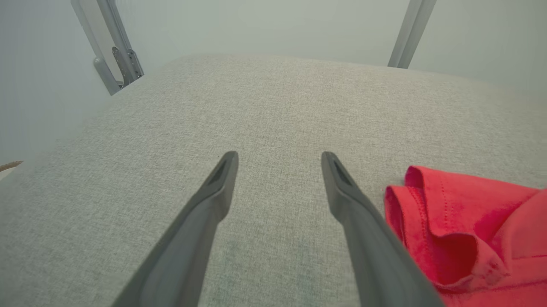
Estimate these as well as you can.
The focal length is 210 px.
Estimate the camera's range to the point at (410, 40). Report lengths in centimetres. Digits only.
61.2
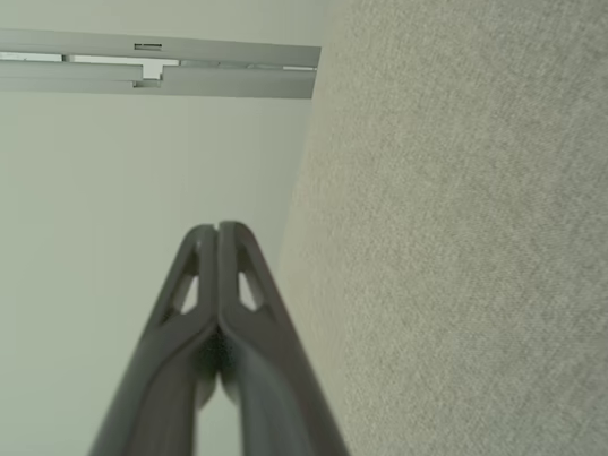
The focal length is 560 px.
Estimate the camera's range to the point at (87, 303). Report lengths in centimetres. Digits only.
84.9
